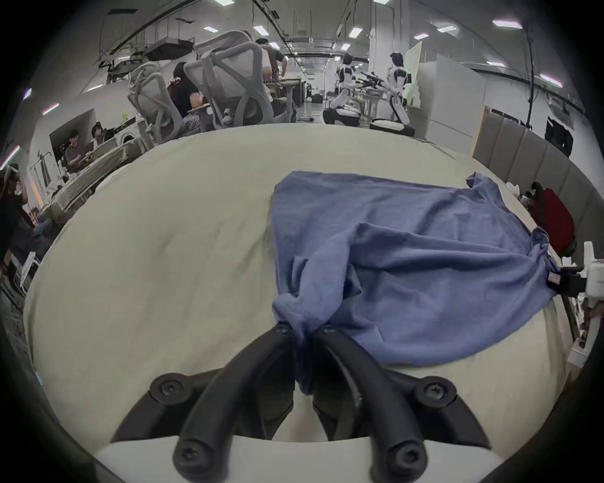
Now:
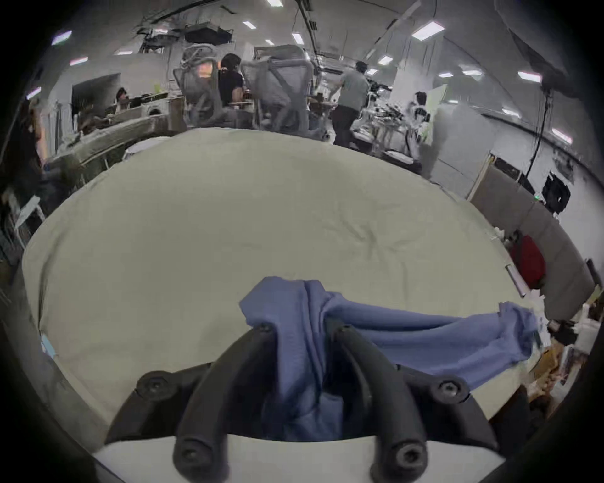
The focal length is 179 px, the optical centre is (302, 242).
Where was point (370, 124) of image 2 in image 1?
[355, 99]
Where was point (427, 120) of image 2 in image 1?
[408, 81]
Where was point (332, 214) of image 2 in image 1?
[221, 216]
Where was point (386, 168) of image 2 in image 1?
[355, 133]
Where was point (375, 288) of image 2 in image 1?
[232, 348]
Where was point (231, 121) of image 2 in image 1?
[195, 128]
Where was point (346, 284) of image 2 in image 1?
[184, 339]
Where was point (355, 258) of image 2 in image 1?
[218, 290]
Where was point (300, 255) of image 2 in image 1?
[149, 293]
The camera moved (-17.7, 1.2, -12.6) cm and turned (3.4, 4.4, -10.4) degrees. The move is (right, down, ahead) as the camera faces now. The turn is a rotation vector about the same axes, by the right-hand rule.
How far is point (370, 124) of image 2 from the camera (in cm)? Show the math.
Match in image 1: (355, 99)
Lens distortion: too large to triangulate
Depth by eye ~ 319.1 cm
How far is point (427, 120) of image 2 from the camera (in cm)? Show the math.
Match in image 1: (408, 81)
Lens distortion: too large to triangulate
Depth by eye ~ 195.4 cm
